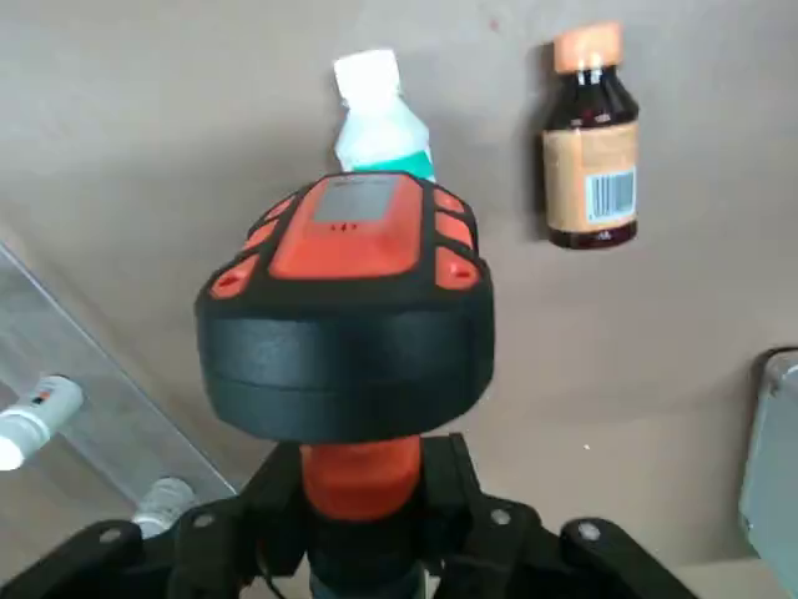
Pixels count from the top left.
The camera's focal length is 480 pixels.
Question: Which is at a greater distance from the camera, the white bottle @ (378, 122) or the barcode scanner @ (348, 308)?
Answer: the white bottle

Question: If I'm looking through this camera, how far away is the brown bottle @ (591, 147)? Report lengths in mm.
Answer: about 219 millimeters

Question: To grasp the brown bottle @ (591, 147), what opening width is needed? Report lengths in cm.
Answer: about 4.4 centimeters

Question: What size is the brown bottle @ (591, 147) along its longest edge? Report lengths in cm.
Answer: about 9.9 centimeters

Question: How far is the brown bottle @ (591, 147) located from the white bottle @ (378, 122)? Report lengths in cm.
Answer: about 9.8 centimeters

